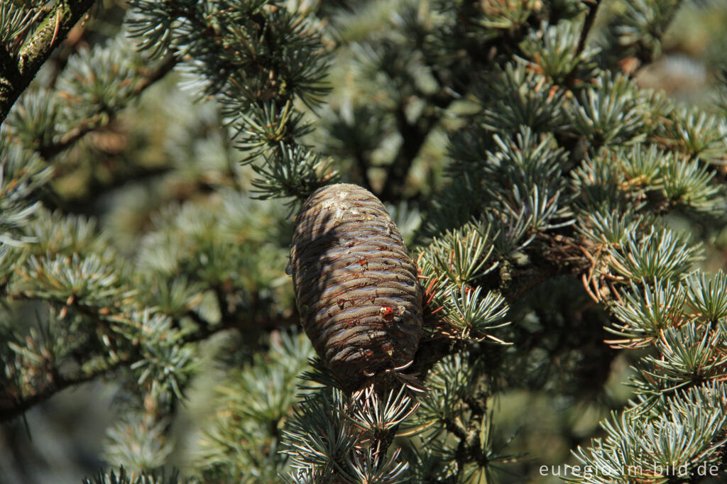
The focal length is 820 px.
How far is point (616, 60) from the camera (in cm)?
45.8
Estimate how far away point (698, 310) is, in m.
0.342
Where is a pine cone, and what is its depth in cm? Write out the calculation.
Position in the image: (355, 283)
Edge pixels: (333, 184), (375, 372)
Apparent size = √((375 - 333)² + (372 - 184)²) = 193 px
Real size ≈ 7.6 cm
Distance = focal length · real size / apparent size = 820 · 7.6 / 193 = 32.3 cm
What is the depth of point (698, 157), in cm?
39.8
